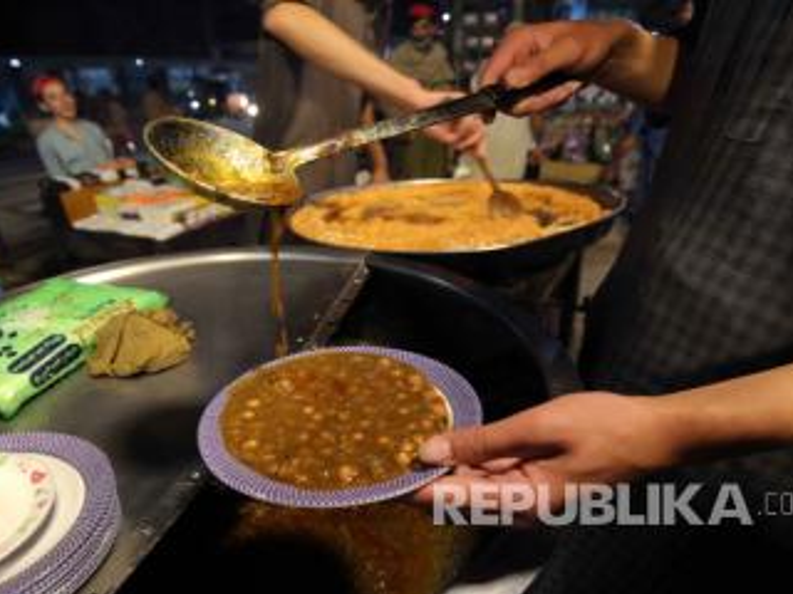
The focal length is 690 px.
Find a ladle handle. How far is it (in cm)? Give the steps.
Pixel: (424, 117)
Opposite edges: (286, 157), (573, 77)
Size in pixels = sqrt((573 - 286)^2 + (157 - 77)^2) = 298 px
Real size: about 32.2 cm
Depth = focal length * real size / size in pixels = 690 * 32.2 / 298 = 74.6 cm
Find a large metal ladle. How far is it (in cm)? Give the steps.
Pixel: (273, 169)
Opposite edges: (169, 169), (566, 80)
Size in pixels = sqrt((566 - 169)^2 + (169 - 80)^2) = 407 px
Real size: about 41.4 cm
Depth = focal length * real size / size in pixels = 690 * 41.4 / 407 = 70.2 cm
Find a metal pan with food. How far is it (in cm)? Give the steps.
Pixel: (459, 223)
Opposite edges: (291, 221), (610, 223)
Size in pixels = sqrt((610 - 291)^2 + (223 - 221)^2) = 319 px
Real size: about 52.0 cm
Depth = focal length * real size / size in pixels = 690 * 52.0 / 319 = 112.5 cm
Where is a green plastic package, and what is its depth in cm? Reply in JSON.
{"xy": [28, 340], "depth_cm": 61.9}
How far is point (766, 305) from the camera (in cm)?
52.6
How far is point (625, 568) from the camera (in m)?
0.65
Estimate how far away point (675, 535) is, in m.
0.61
